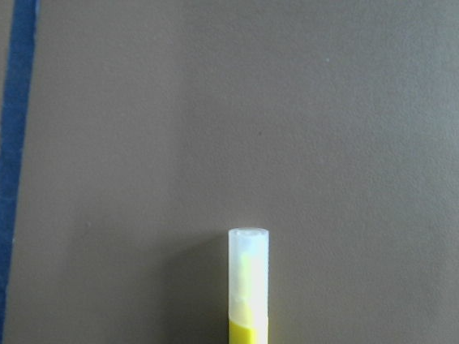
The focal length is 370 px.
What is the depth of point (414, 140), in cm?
14.9
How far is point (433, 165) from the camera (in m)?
0.15
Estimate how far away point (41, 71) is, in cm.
14.5
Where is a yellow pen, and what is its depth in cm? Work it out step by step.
Position in the image: (246, 242)
Edges: (229, 308), (267, 308)
Span in the image = 267 - 229 = 38 px
Physical span ≈ 1.5 cm
Distance from the camera = focal length · physical span / span in the image = 370 · 1.5 / 38 = 14.6 cm
